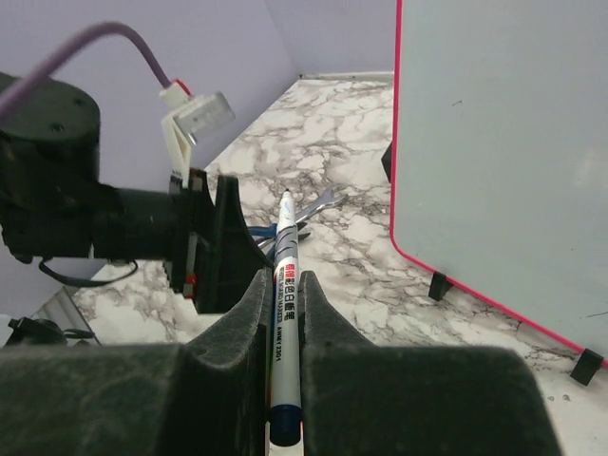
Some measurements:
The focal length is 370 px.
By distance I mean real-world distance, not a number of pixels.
From the spot at (398, 361) to the spot at (388, 256) it is forty-five centimetres.
Out of the spot at (557, 408) and the spot at (270, 296), closest to the camera is the spot at (270, 296).
The distance from the camera to the spot at (388, 256) is forty-seven centimetres.
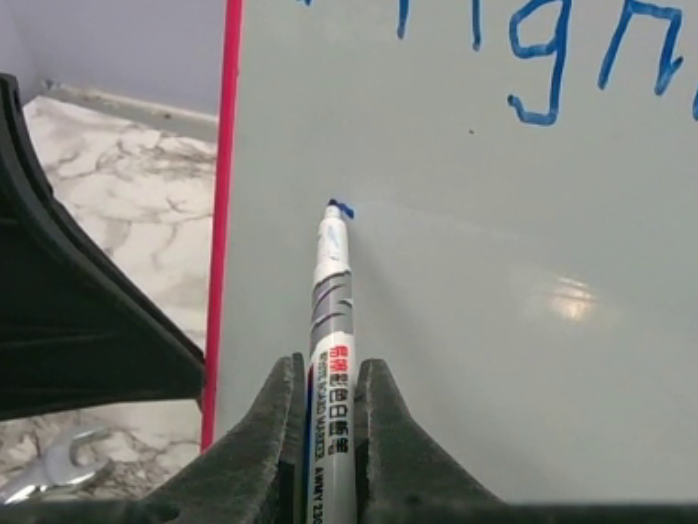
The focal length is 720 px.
From the spot at (339, 292) to the spot at (74, 35) it is sixty-nine centimetres.
Out of the spot at (65, 167) and the spot at (502, 257), closest to the camera is the spot at (502, 257).
The distance from the camera to the spot at (74, 35) is seventy-five centimetres.
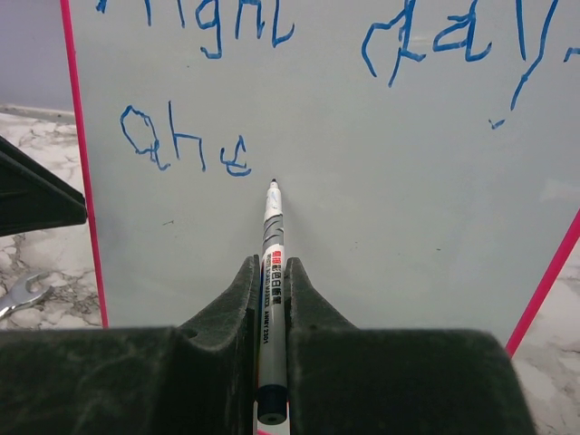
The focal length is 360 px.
From the spot at (103, 254) to the spot at (497, 111) it is twenty-eight centimetres.
Out of the spot at (320, 227) and the spot at (497, 111), closest to the camera is the spot at (497, 111).
The distance from the camera to the spot at (103, 254) is twenty-eight centimetres.
